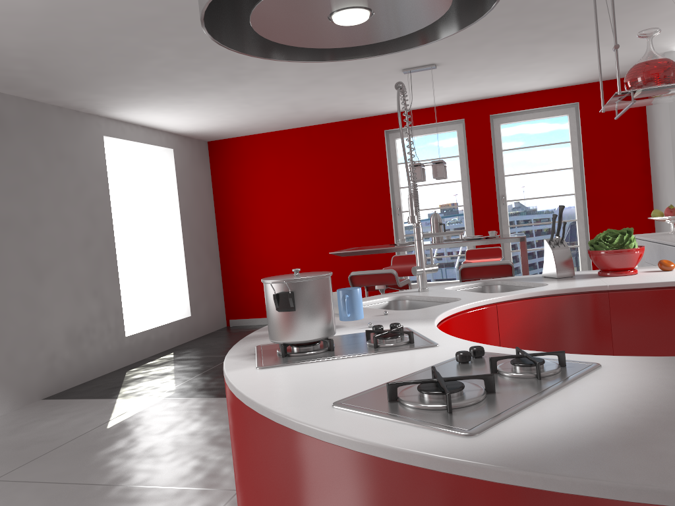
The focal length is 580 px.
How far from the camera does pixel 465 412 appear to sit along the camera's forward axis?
927mm

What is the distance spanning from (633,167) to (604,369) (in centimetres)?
633

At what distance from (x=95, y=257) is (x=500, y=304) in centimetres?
465

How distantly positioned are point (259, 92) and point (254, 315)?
3.45 m

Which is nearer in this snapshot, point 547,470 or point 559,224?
point 547,470

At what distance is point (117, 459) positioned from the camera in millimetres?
3371

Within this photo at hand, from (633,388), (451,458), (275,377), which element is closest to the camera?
(451,458)

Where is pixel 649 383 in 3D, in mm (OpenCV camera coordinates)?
(532, 223, 996)

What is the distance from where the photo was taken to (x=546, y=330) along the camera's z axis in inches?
90.4

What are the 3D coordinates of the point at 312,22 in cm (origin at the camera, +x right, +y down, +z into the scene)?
(-6, -51, 129)

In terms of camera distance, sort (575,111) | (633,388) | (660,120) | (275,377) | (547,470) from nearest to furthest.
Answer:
(547,470) → (633,388) → (275,377) → (660,120) → (575,111)

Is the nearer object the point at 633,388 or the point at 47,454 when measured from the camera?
the point at 633,388

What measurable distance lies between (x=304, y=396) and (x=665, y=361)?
0.70 metres

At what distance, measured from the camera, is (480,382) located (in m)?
1.09

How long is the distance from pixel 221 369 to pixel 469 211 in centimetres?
365

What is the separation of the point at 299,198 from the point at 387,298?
537 cm

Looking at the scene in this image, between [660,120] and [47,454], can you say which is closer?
[47,454]

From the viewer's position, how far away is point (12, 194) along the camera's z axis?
4878 millimetres

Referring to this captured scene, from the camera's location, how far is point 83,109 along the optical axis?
5.66 meters

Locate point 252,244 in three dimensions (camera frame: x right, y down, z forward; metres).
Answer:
(-1.17, -0.11, 8.04)

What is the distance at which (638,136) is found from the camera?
660 centimetres

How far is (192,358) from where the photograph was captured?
617cm

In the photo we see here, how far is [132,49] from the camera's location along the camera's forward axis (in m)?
4.12
